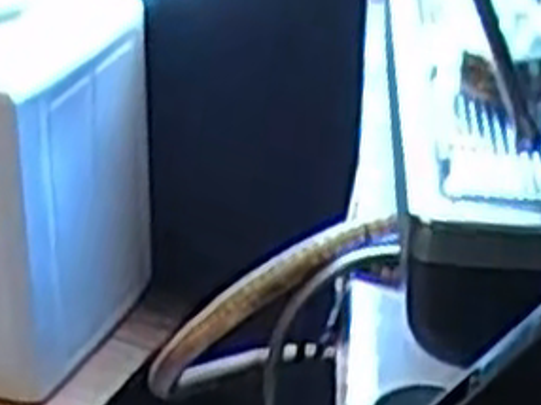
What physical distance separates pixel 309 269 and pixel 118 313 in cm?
69.4

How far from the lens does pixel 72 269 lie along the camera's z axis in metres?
1.488

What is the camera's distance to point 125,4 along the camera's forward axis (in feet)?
4.962

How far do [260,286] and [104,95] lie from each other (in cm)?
59.0

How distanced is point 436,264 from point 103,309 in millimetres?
935

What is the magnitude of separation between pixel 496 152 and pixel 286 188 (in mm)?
891

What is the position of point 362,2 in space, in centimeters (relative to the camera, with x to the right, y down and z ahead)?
(9.1, -19.9, 133.2)

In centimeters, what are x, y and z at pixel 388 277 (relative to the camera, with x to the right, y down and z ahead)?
(8.5, 5.4, 96.2)

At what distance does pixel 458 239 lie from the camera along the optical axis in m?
0.657

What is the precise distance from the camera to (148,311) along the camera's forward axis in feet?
5.551

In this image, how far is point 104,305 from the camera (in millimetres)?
1564

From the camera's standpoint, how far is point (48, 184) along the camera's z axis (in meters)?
1.415

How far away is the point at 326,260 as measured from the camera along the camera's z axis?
0.967 m

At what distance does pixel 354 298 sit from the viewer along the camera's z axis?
0.965 meters

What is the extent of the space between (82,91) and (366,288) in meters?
0.583

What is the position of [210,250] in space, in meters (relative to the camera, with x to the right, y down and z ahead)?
(-0.080, 0.065, 1.772)

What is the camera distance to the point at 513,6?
0.901 meters
